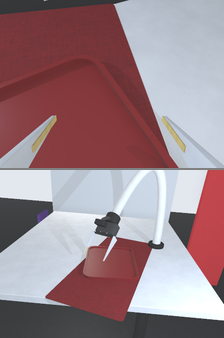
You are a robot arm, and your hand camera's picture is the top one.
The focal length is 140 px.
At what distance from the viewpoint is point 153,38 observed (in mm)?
261

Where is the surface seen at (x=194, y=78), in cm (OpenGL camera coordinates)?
(12.3, 0.9, -21.1)

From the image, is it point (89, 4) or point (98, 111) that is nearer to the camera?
point (98, 111)

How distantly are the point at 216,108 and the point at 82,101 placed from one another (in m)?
0.174

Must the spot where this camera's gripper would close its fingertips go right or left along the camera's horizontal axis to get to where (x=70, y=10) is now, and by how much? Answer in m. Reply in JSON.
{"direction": "left", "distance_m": 0.089}

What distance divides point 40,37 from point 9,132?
0.174 meters

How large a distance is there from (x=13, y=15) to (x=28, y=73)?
0.628ft

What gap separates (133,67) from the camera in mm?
223

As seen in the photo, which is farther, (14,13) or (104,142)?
(14,13)

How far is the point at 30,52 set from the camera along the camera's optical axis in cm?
24.2

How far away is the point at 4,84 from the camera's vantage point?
190 mm

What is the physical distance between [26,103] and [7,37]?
159mm

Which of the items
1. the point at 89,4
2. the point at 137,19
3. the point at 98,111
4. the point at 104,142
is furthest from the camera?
the point at 89,4

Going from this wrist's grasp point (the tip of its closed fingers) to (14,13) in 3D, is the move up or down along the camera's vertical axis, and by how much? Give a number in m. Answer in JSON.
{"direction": "up", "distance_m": 0.185}

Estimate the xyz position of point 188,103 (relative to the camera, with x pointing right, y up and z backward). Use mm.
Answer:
(101, -26, -188)

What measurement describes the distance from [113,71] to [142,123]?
0.093 m

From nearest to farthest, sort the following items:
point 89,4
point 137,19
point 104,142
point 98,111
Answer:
point 104,142, point 98,111, point 137,19, point 89,4

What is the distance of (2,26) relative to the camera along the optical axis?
0.925 ft

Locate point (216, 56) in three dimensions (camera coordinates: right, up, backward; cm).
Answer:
(17.3, 4.5, -23.5)

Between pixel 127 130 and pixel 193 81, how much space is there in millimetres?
124

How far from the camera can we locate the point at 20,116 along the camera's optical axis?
0.176 m

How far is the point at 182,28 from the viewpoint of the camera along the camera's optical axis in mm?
278

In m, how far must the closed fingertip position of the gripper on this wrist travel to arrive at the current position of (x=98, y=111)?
0.040

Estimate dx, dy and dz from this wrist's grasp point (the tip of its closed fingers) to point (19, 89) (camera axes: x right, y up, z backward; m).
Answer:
(-0.126, 0.026, -0.056)

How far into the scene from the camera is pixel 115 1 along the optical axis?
1.876 m

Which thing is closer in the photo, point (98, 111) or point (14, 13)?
point (98, 111)

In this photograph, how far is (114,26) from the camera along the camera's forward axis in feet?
0.922
